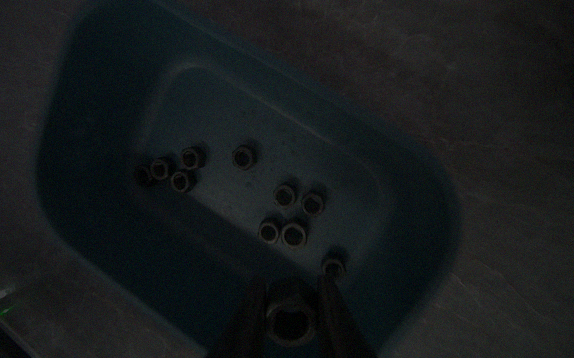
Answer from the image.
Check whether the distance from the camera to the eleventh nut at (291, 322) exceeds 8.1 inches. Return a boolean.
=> false
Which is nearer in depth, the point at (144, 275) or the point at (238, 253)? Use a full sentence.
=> Between the point at (238, 253) and the point at (144, 275), the nearer to the camera turns out to be the point at (144, 275).
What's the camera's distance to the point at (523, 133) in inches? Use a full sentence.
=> Looking through the camera, the point at (523, 133) is about 5.5 inches away.
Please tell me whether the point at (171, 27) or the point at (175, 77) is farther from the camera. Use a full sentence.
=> Between the point at (171, 27) and the point at (175, 77), the greater distance from the camera belongs to the point at (175, 77).
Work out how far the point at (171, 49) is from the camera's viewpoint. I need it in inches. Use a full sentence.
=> The depth of the point at (171, 49) is 6.4 inches.
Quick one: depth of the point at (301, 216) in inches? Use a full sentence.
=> The point at (301, 216) has a depth from the camera of 6.6 inches.
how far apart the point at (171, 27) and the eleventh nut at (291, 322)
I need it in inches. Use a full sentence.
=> A string stretched from the point at (171, 27) to the eleventh nut at (291, 322) would measure 7.0 inches.
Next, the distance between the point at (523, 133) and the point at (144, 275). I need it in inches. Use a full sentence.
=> A straight line from the point at (523, 133) to the point at (144, 275) would be 11.3 inches long.
